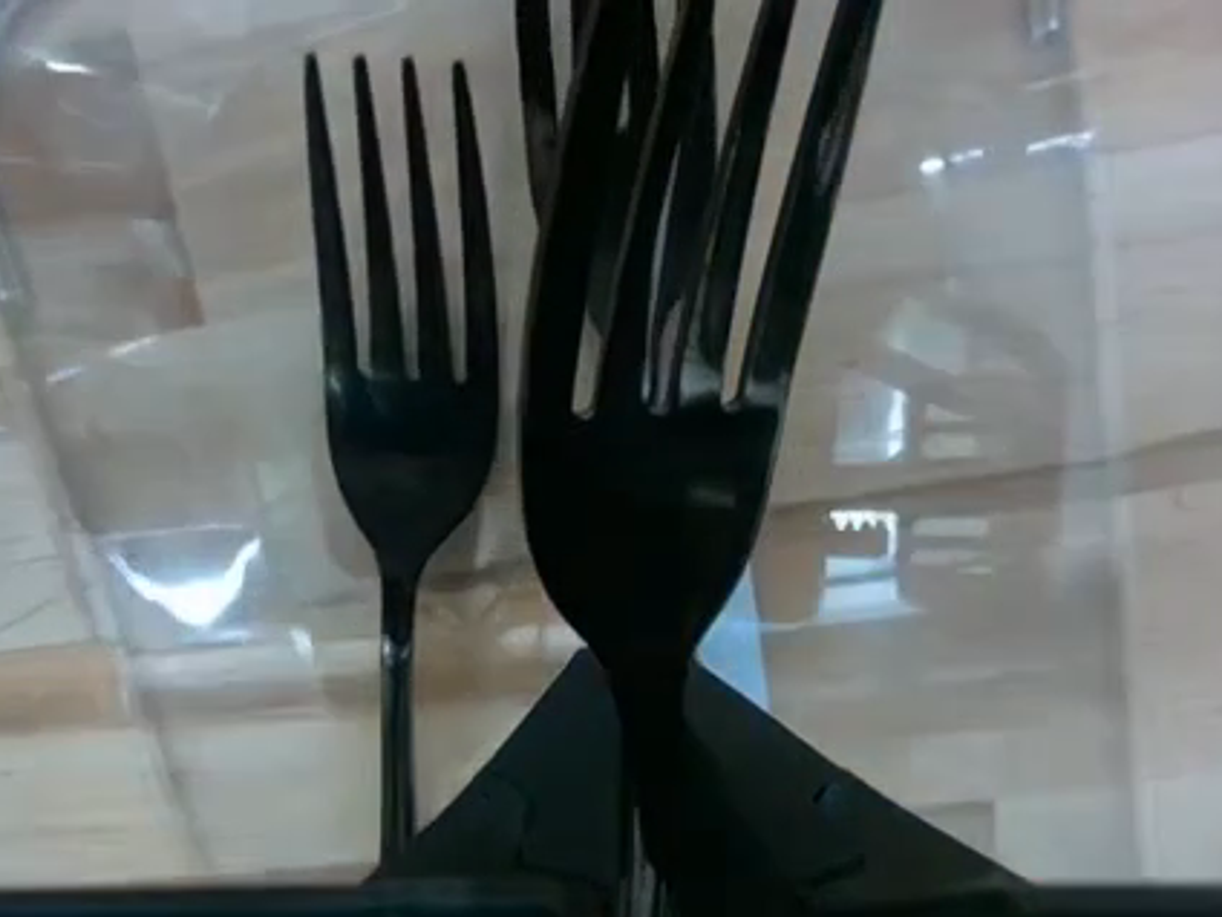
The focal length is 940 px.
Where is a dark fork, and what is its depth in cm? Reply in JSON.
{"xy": [410, 413], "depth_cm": 12.5}
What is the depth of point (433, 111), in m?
0.120
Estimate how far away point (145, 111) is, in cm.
12.4
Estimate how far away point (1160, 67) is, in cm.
11.0
